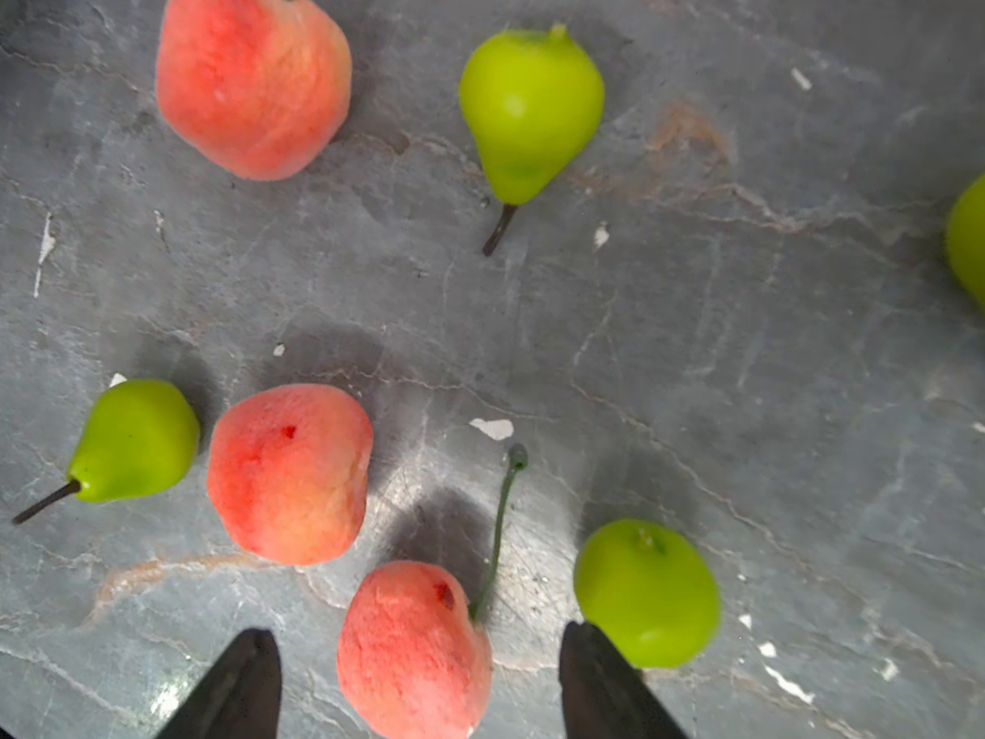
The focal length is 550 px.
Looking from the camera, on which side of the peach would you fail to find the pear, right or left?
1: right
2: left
2: left
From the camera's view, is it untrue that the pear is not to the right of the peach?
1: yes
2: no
1: yes
